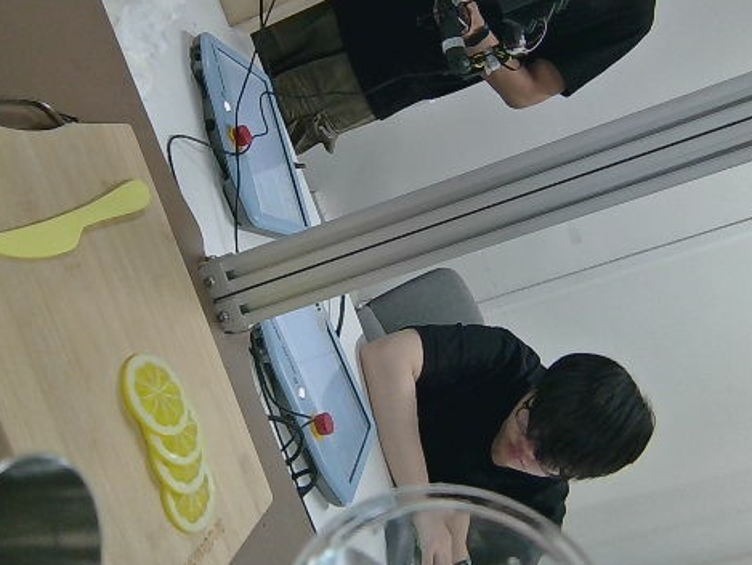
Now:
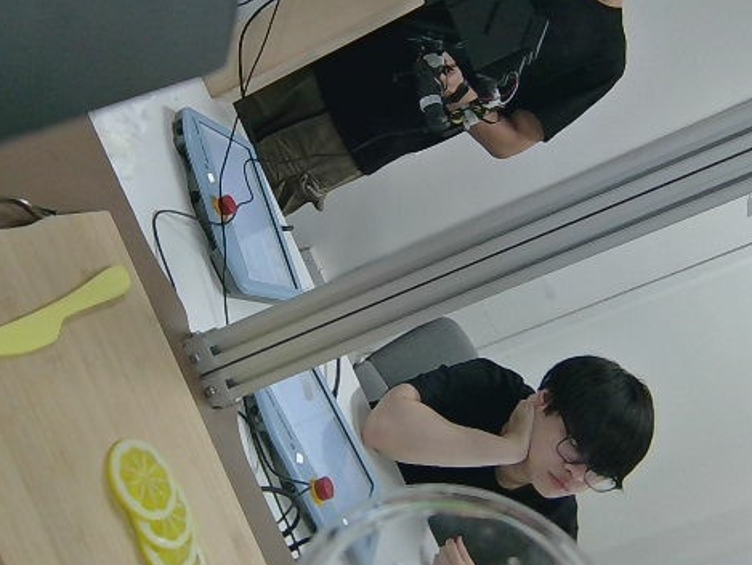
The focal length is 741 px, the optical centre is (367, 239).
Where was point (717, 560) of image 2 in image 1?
[695, 524]
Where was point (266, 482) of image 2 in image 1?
[268, 411]
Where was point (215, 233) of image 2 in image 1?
[229, 163]
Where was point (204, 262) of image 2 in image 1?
[216, 191]
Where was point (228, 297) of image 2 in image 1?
[239, 229]
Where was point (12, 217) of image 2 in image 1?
[33, 120]
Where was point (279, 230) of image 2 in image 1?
[292, 166]
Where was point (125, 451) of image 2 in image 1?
[140, 365]
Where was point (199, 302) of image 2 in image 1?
[211, 230]
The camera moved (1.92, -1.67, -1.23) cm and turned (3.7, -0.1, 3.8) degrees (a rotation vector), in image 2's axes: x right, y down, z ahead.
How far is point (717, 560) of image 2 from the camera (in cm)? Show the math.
Same point in image 1: (695, 524)
Lens distortion: small
Without the rotation = (695, 524) rotated by (-3.7, 0.1, -3.8) degrees = (726, 557)
Parallax in x = 726 - 717 = 9 px, too small to triangulate
Estimated depth ≈ 231.3 cm
